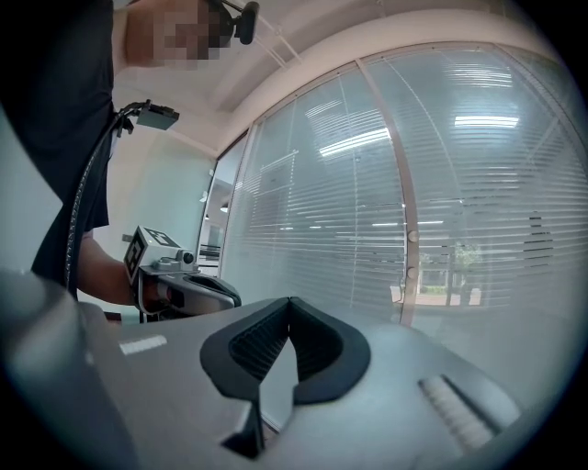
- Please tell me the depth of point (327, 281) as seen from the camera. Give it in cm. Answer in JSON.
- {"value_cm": 47.2}
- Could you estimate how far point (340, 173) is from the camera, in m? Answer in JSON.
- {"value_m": 0.516}
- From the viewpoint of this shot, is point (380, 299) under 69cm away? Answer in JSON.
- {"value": true}
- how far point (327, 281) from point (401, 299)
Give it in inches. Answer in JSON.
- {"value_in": 9.7}
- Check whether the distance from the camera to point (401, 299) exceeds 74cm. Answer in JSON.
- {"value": false}
